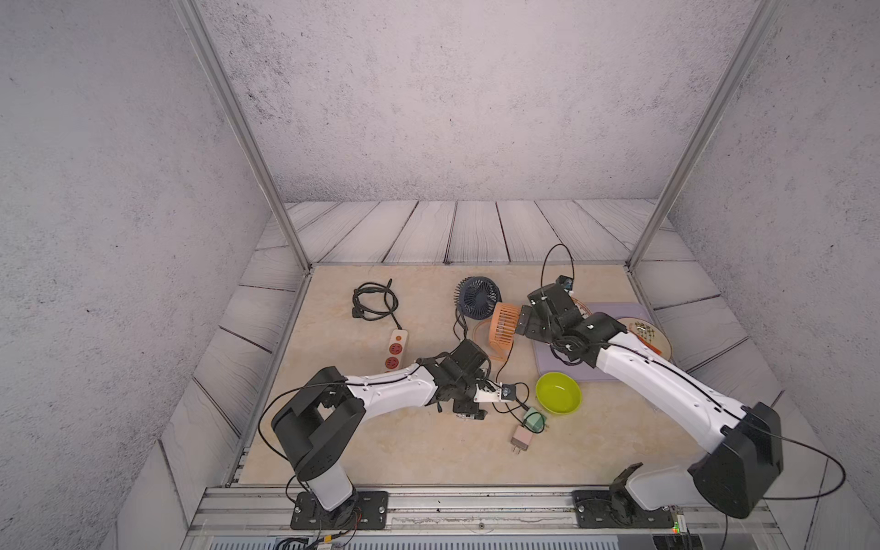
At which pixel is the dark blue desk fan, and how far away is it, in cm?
(476, 297), 101.9 cm
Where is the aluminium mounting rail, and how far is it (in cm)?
(531, 511), 75.8 cm
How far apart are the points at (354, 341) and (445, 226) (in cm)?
46.7
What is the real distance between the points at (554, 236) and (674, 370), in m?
0.76
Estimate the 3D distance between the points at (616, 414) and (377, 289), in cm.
77.7
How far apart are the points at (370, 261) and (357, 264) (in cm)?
4.6
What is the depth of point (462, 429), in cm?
86.7
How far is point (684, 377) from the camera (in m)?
0.47
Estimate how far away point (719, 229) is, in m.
0.87
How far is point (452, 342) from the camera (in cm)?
102.6
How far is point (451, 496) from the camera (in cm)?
77.9
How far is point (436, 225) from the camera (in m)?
1.15
